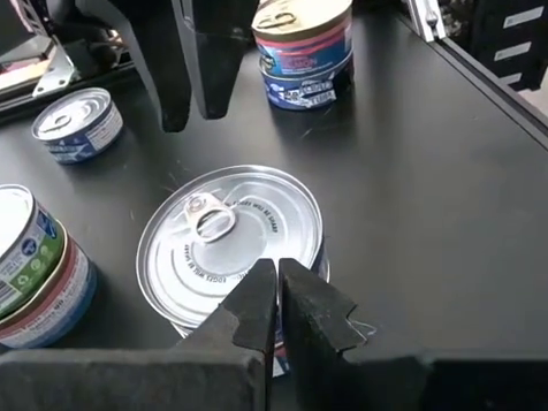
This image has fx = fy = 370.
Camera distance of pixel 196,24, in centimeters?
Maybe 14.0 cm.
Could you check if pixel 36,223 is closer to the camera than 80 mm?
no
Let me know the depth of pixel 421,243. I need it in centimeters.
Approximately 23.0 cm.
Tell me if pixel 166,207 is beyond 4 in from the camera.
yes
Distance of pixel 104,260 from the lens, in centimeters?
Looks like 26.7 cm.
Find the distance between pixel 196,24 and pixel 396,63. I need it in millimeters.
Approximately 269 mm.
